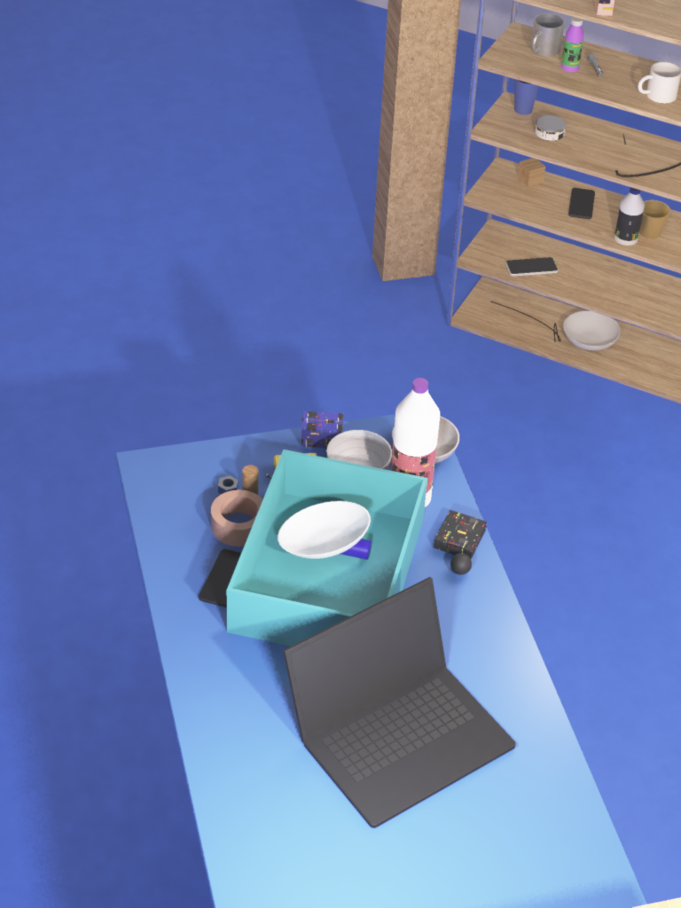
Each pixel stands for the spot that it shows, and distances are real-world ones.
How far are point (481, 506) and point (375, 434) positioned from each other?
3.603ft

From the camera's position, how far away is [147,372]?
16.329ft

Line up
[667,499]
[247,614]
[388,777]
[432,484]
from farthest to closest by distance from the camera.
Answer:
[667,499], [432,484], [247,614], [388,777]

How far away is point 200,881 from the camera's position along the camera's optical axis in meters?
3.737

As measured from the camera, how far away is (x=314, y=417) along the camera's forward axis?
358.4cm

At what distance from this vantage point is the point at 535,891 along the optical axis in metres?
2.856

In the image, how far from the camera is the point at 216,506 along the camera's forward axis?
3.423 meters

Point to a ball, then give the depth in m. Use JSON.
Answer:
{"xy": [461, 564], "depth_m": 3.349}

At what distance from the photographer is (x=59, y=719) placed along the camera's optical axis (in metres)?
4.045

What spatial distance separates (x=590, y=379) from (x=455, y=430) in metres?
1.503

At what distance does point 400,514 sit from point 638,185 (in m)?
1.544

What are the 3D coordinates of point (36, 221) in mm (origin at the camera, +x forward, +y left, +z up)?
(5503, 985, 755)

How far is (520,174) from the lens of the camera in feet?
16.255

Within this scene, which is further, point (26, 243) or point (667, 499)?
point (26, 243)

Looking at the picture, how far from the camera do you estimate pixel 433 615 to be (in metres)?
3.130

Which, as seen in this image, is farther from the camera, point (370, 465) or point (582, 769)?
point (370, 465)

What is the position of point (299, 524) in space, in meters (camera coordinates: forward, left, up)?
(3.419, 0.083, -0.142)

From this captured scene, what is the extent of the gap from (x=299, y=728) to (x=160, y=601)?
428 mm
